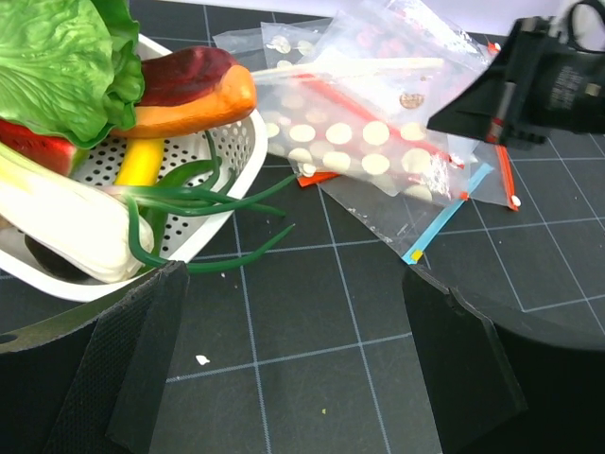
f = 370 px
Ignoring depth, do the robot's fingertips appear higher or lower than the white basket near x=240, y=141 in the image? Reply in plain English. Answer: The robot's fingertips are lower in the image.
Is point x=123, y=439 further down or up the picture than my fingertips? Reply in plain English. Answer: Point x=123, y=439 is further down in the picture.
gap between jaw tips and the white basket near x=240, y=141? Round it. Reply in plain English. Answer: 26 cm from the fingertips.
